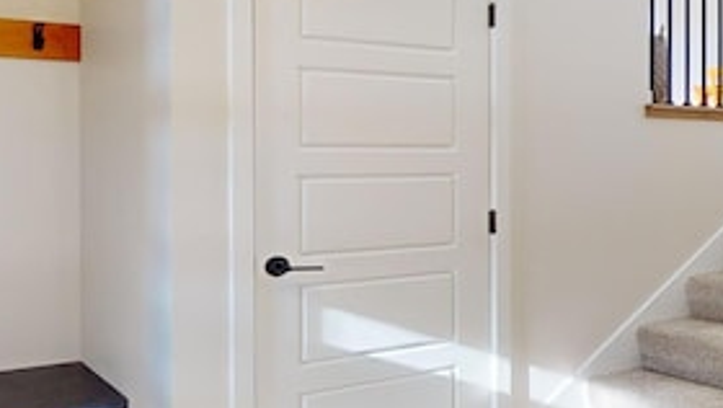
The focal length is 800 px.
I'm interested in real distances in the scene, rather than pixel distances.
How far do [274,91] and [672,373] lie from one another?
2190 mm

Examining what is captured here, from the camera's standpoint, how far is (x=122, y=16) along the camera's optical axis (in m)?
2.77

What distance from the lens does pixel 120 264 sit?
9.36 ft

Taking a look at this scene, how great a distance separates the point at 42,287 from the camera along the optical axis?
317cm

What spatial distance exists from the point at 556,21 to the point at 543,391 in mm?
1538

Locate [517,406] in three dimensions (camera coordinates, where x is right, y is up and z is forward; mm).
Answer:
(622, -816, 3374)

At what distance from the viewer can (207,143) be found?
98.7 inches

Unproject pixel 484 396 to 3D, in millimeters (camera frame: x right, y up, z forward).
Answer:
(465, -740, 3213)

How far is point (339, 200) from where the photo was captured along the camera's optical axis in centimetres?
279

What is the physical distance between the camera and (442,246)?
307 cm

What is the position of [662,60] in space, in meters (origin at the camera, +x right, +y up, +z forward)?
(1.49, 0.72, 4.12)

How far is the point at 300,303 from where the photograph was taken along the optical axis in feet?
8.96

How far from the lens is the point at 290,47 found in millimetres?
2652

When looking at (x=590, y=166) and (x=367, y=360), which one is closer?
(x=367, y=360)

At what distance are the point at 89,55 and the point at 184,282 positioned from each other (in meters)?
1.15

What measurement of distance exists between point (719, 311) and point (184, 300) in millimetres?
2512

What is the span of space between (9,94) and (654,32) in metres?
2.95

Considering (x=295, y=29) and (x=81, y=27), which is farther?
(x=81, y=27)

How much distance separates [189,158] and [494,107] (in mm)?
1278

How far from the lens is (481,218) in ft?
10.4

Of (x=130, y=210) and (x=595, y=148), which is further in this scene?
(x=595, y=148)
